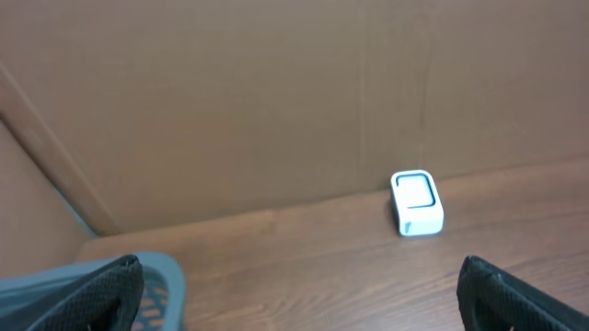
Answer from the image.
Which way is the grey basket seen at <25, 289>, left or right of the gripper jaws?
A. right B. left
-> B
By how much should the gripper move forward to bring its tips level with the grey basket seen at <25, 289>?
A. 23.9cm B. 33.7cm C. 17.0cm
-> C
